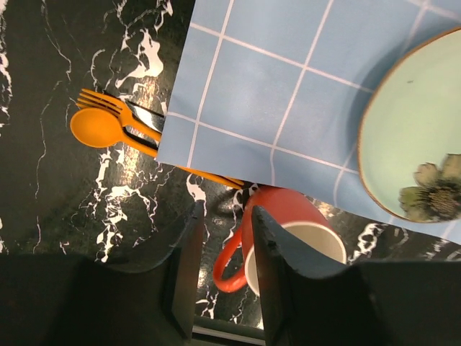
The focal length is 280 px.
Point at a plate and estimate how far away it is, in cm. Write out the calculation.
Pixel: (408, 144)
Edge pixels: (409, 52), (409, 220)
Size in pixels = 220 - 52 = 168 px
True size ~ 17.5 cm
Depth = focal length * true size / size in pixels = 280 * 17.5 / 168 = 29.2 cm
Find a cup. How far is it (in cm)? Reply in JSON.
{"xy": [287, 205], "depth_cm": 23.7}
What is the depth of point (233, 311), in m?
0.377
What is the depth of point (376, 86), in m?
0.275
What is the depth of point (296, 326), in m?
0.063
